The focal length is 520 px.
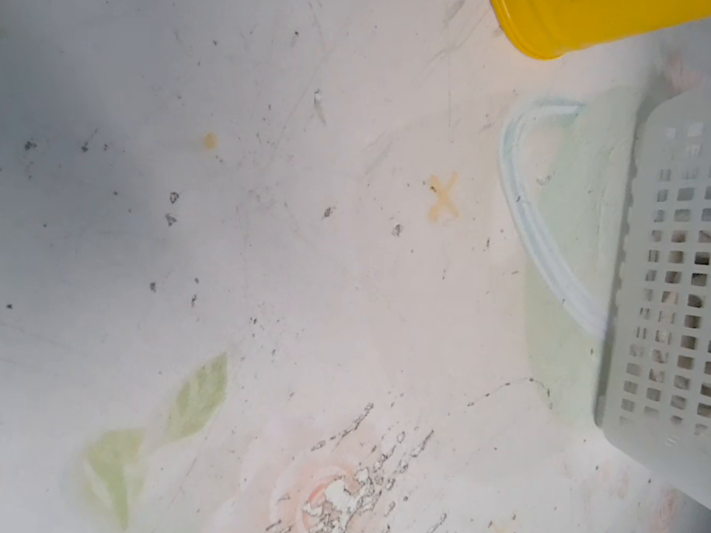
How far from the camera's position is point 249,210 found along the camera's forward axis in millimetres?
174

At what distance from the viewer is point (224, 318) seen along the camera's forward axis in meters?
0.17

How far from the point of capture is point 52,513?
13.9 centimetres

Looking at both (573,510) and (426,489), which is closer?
(426,489)

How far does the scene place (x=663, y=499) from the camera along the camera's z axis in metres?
0.45

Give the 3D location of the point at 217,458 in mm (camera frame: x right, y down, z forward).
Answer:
(-49, 63, 174)

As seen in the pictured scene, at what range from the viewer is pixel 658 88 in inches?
14.04

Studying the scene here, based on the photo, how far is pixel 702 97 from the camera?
308 millimetres

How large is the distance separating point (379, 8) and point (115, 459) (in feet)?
0.57

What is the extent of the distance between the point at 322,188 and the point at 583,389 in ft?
0.77

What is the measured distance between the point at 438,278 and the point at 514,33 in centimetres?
10.6

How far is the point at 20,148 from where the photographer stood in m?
0.13

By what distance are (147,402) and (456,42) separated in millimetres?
183

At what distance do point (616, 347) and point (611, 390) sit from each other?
0.99 inches

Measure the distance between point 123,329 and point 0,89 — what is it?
0.07 meters

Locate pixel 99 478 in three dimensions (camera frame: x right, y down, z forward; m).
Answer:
(-0.080, 0.061, 0.147)

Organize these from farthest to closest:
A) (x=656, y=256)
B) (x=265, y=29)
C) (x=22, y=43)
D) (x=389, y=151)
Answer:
(x=656, y=256) → (x=389, y=151) → (x=265, y=29) → (x=22, y=43)

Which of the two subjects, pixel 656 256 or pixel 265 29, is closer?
pixel 265 29

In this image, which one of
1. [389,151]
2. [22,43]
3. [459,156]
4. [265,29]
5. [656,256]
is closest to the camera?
[22,43]

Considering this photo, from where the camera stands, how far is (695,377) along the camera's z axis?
29.8 cm

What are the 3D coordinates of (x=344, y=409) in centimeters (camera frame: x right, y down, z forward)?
(-0.6, 5.6, 21.1)

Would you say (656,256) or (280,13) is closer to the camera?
(280,13)

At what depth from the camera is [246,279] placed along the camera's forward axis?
17.6 cm
